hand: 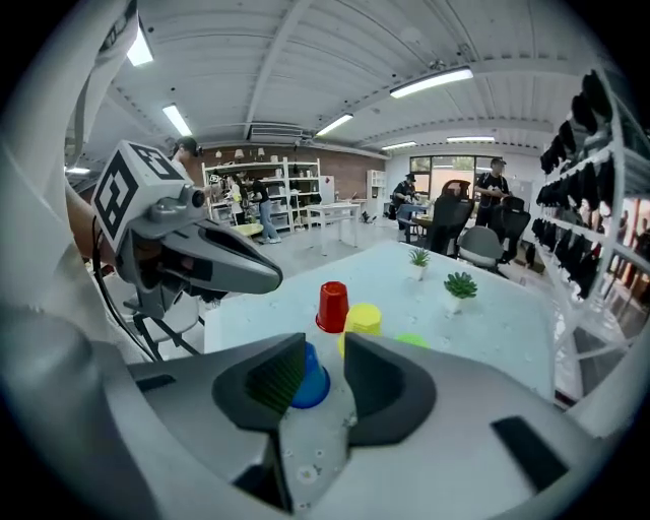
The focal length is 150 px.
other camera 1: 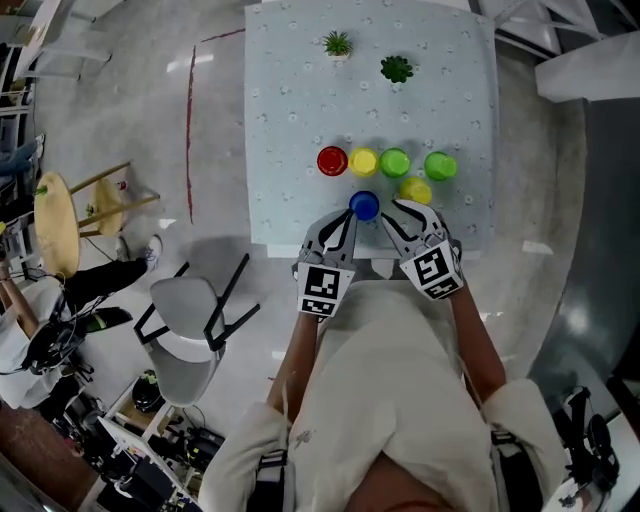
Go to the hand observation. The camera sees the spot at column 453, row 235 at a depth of 1.14m.
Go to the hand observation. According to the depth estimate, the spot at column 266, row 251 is 2.94m from the camera.
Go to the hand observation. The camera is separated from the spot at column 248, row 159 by 3.23m.
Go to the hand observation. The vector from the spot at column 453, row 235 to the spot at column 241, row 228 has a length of 2.09m.
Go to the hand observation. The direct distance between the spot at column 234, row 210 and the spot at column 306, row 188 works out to 2.22m.
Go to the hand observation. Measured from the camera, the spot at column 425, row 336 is 0.23m away.
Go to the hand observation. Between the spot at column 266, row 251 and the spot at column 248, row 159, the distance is 2.46m.
